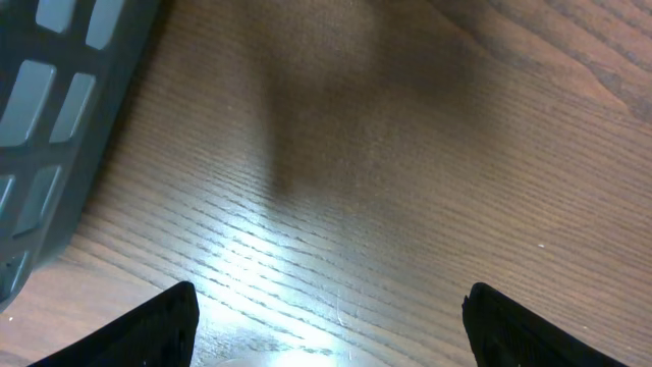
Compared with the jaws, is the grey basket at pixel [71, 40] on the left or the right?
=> left
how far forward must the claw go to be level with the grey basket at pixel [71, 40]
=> 0.052 meters
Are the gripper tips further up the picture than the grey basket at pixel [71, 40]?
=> no
